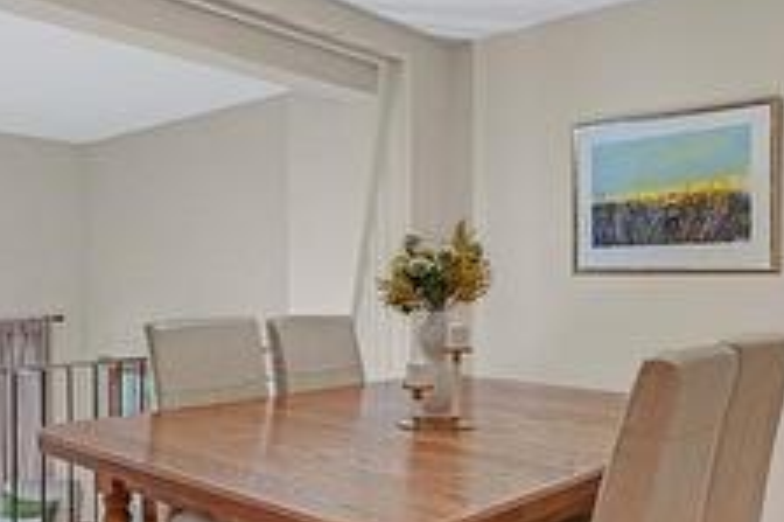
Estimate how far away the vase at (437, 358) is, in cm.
214.5
